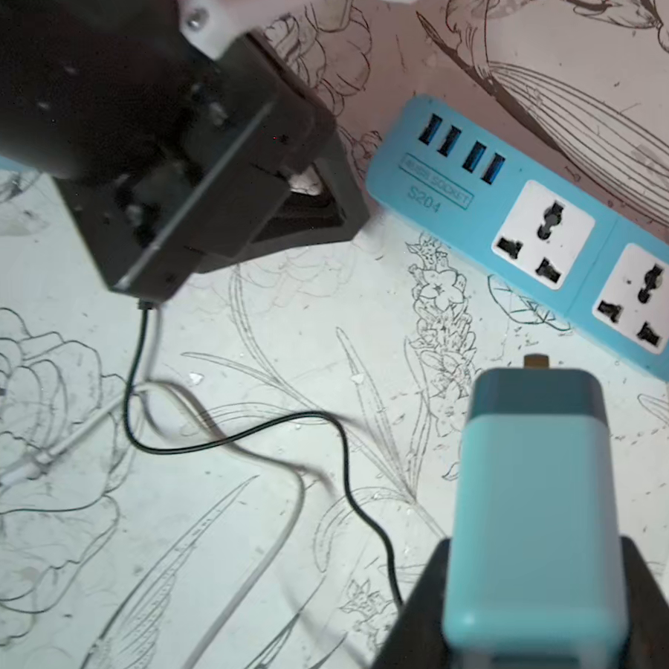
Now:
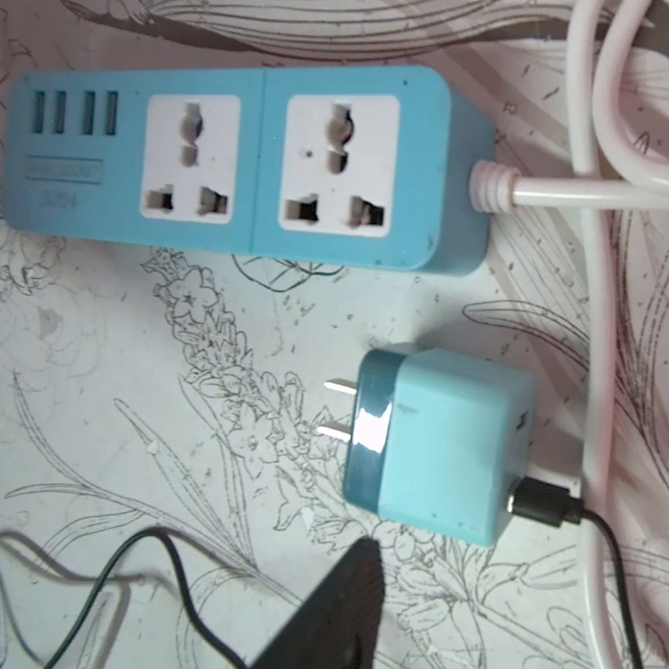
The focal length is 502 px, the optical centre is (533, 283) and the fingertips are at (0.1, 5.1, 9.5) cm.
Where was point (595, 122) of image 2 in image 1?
out of view
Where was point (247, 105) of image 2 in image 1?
[599, 228]
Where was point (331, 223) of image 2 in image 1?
[625, 328]
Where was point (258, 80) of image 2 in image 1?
[611, 218]
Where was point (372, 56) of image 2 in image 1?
[645, 212]
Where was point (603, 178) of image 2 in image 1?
out of view
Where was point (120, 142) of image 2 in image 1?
[493, 192]
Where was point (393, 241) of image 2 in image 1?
[660, 359]
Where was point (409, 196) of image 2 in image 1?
out of view
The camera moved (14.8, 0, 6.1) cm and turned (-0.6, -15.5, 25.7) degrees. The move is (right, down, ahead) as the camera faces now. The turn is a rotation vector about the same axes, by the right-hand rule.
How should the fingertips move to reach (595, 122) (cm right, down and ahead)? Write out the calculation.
In image 1: out of view, so can't triangulate
Depth: about 13.3 cm
Right of the camera: about 1.6 cm
Down from the camera: about -4.0 cm
Offset = (right, down, depth) - fingertips = (1.6, -4.0, 13.3) - (0.1, 5.1, 9.5) = (1.5, -9.1, 3.8) cm
Would the fingertips close on that exact spot? no
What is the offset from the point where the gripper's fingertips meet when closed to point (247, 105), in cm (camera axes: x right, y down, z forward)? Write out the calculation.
In image 1: (599, 228)
Lens distortion: small
With the camera's turn undone = (599, 228) rotated by (0.6, 15.5, -25.7) degrees = (706, 163)
Shift in x = 706 - 247 = 459 px
Pixels from centre = 706 - 533 = 173 px
Depth = (focal length * move right - pixels from centre * move ahead) / shift = (502 * 14.8 - 173 * 6.1) / 459 = (7429.6 - 1055.3) / 459 = 6374.3 / 459 = 13.9 cm
Right of the camera: about -7.9 cm
Down from the camera: about -4.6 cm
Offset = (right, down, depth) - fingertips = (-7.9, -4.6, 13.9) - (0.1, 5.1, 9.5) = (-8.0, -9.7, 4.4) cm
Would the fingertips close on that exact spot? no
